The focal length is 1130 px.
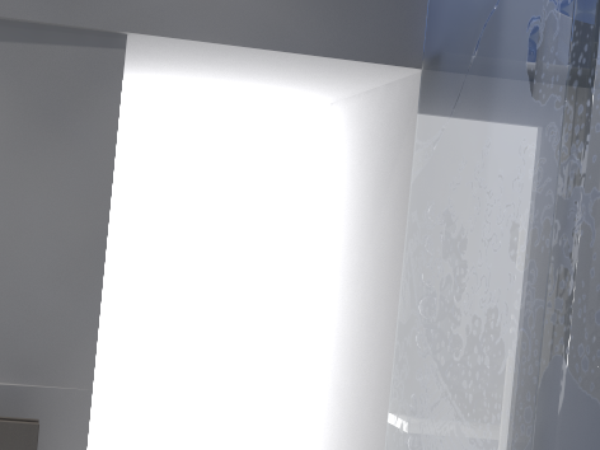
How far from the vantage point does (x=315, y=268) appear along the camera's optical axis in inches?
185

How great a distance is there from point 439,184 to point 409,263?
301 millimetres

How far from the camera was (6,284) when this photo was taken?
11.0 feet

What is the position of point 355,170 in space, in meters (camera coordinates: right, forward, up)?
(0.20, 4.30, 0.20)

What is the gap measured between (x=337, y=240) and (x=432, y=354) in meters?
1.18

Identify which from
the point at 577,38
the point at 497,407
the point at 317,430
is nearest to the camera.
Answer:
the point at 577,38

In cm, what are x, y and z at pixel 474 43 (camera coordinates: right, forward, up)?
(48, 325, 51)

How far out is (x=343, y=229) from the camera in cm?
437

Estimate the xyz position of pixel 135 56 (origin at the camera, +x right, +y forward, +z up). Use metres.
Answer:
(-0.57, 3.87, 0.58)

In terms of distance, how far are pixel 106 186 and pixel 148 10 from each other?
551 millimetres

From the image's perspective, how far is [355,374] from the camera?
13.3ft

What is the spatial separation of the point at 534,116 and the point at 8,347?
1663mm

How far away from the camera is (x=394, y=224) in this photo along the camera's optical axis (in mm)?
3813

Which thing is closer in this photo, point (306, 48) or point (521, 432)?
point (521, 432)

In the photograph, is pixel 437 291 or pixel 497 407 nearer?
pixel 497 407

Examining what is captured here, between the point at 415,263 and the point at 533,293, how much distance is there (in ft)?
2.63

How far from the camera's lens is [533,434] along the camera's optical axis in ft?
8.62

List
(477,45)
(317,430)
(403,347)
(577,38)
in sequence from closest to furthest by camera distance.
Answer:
(577,38), (477,45), (403,347), (317,430)

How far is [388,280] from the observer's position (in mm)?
3819

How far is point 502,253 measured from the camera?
294 centimetres

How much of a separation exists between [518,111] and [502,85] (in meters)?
0.13

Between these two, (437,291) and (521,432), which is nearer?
(521,432)

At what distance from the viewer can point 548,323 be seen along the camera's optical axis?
2611 mm
